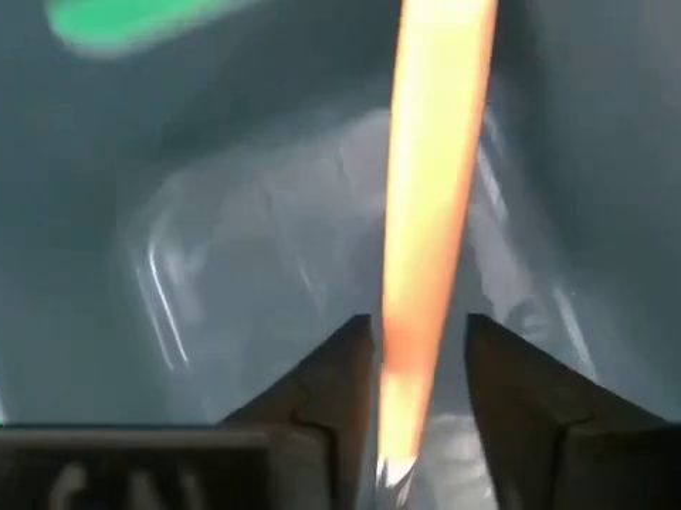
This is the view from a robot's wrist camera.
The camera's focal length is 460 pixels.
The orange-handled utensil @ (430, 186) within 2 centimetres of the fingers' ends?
No.
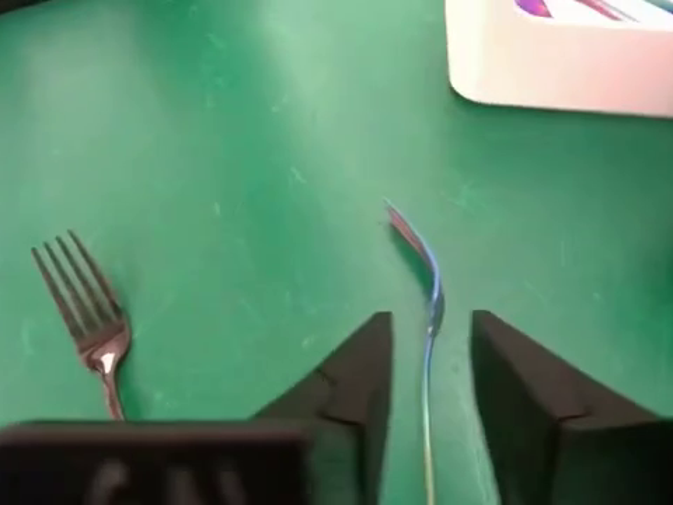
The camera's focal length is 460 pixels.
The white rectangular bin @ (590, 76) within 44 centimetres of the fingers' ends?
Yes.
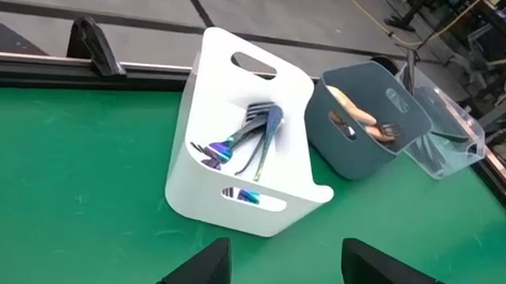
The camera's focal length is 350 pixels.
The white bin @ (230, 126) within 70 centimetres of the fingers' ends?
Yes.
